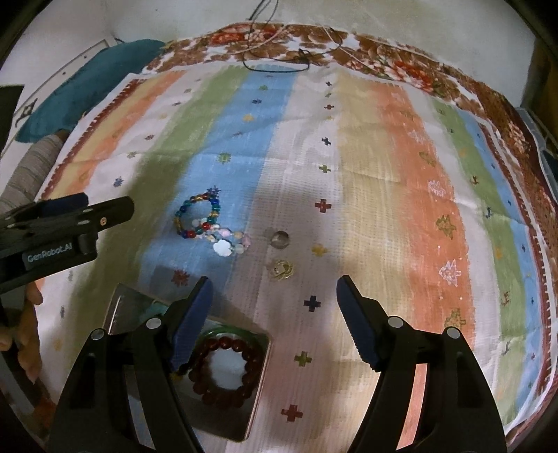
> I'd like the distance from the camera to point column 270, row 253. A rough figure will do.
22 centimetres
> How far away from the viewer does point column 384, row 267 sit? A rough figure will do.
21 centimetres
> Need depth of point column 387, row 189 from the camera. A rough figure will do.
26 centimetres
